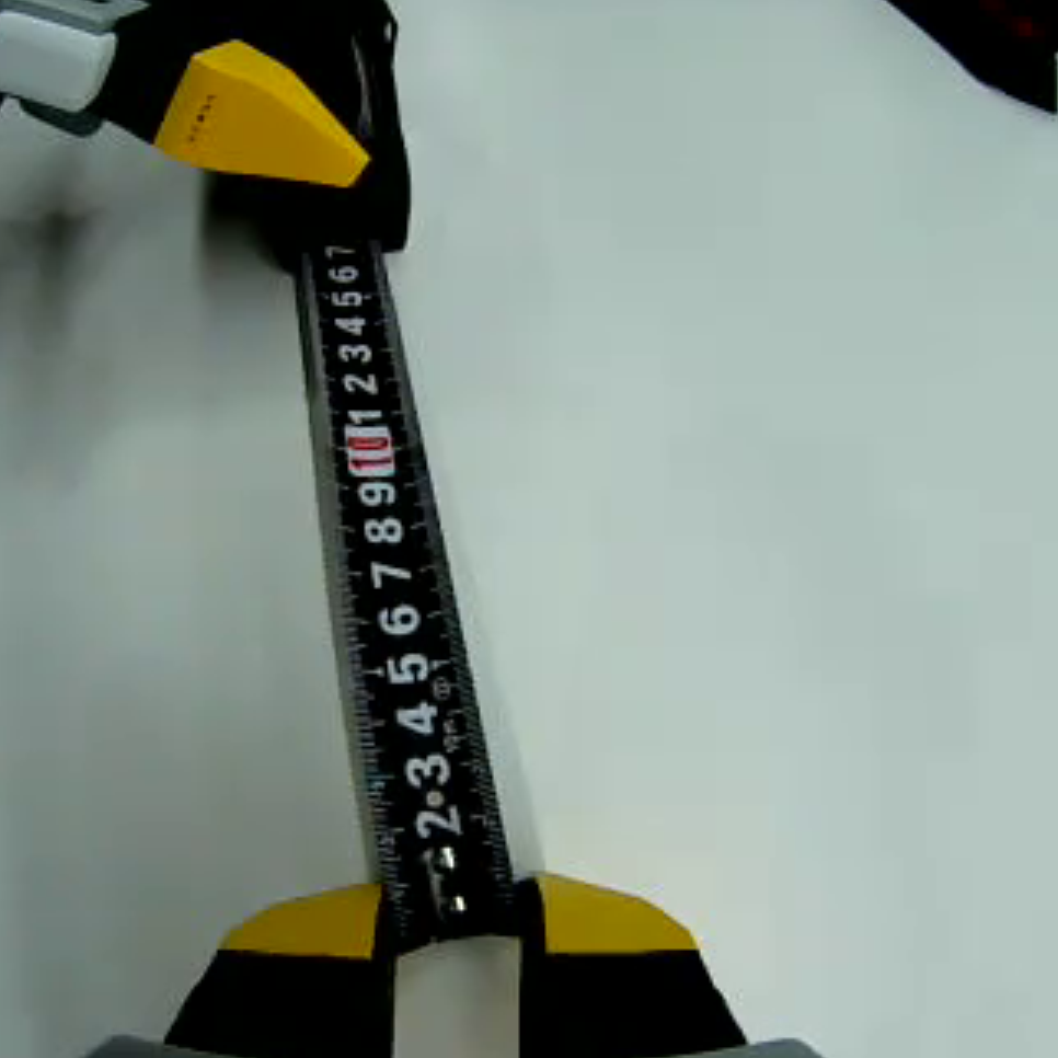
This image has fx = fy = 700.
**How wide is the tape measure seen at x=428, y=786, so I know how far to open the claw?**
1 in.

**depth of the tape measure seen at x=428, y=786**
4 in.

